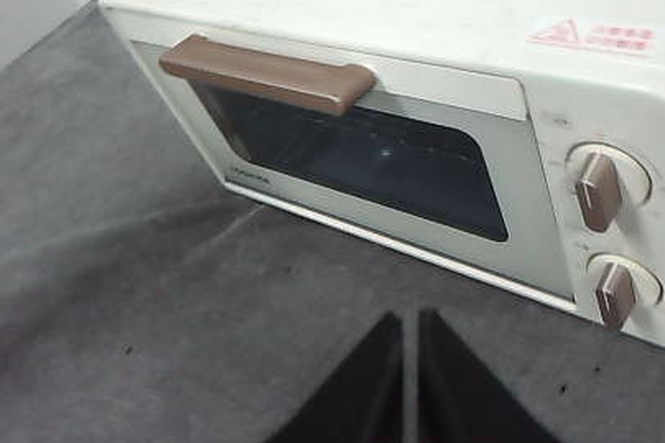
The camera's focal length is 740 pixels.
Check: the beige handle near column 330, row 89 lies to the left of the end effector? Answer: yes
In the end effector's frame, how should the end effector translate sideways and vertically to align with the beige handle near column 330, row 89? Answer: left: 1.4 in, then down: 0.9 in
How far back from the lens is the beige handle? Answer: 13.5 in
